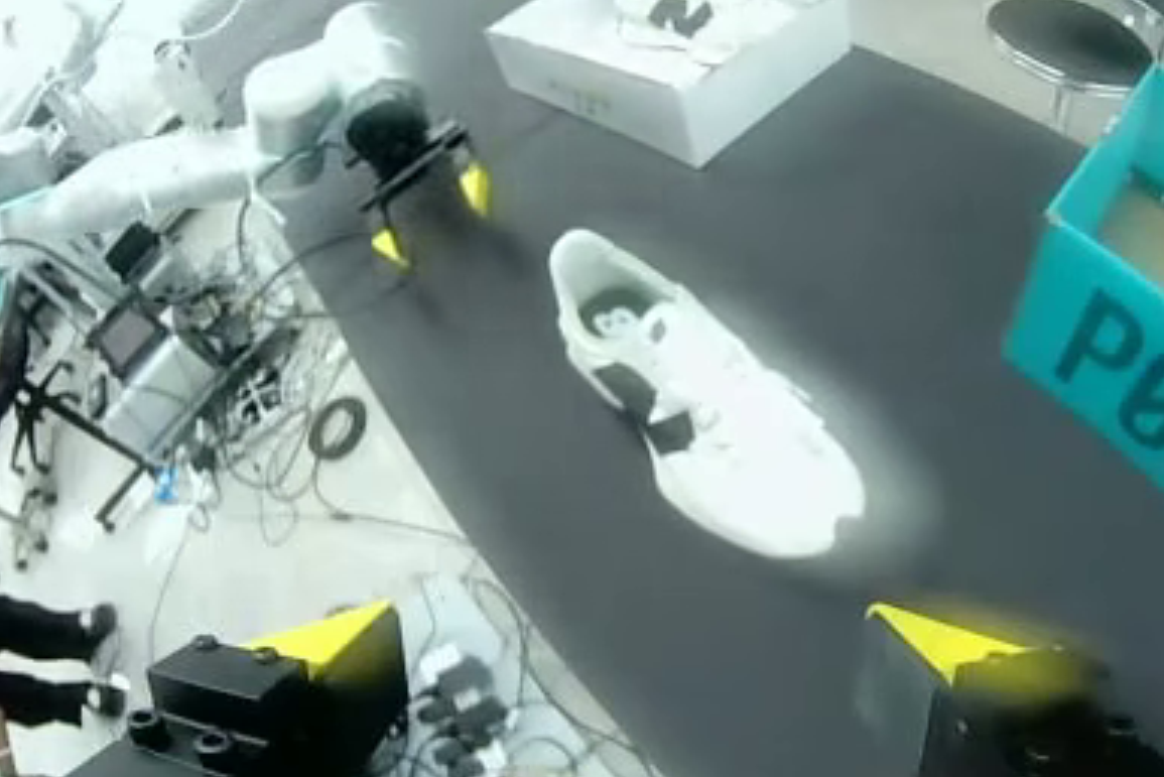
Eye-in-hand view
Please report the distance between the lens and the shoe. Answer in millimetres. Digits only.
=> 407
How wide do my fingers need to spread to hold the shoe? Answer in millimetres. Digits only.
=> 99
